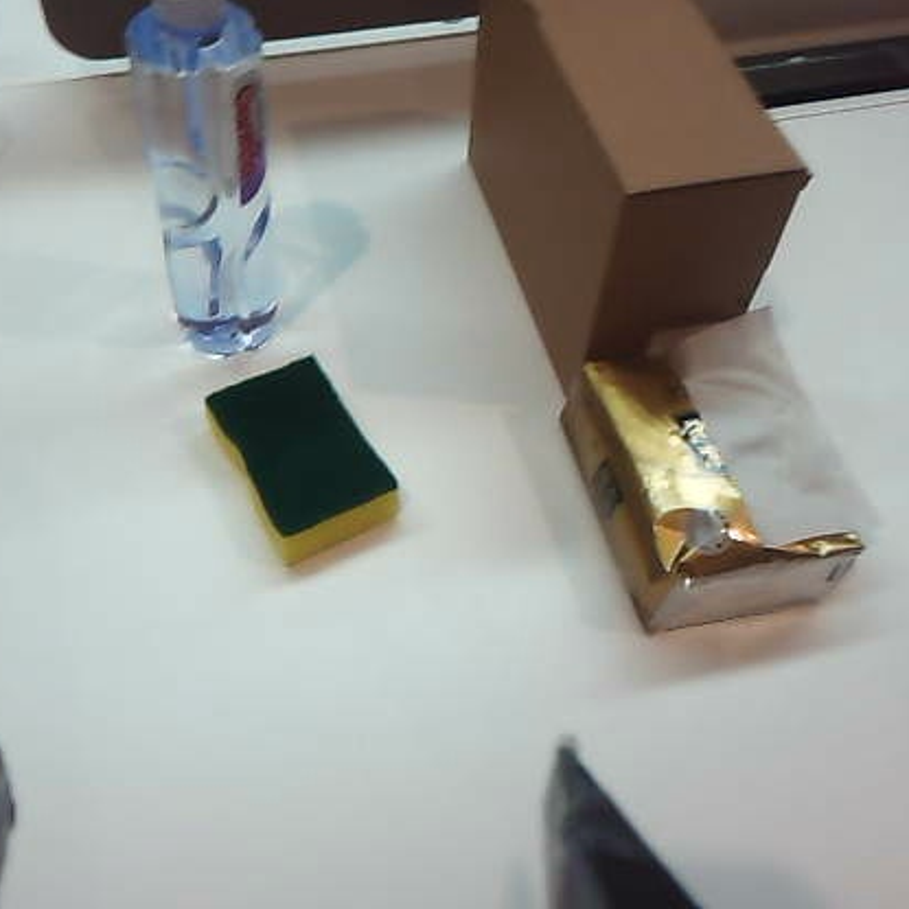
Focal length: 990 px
Query: To centre the tissue pack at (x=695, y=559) in the photo, should the tissue pack be slid right or left, as seen from the camera?
Result: left
Query: After rotating this photo by 180 degrees, is the tissue pack to the left or right of the sponge?
Result: left
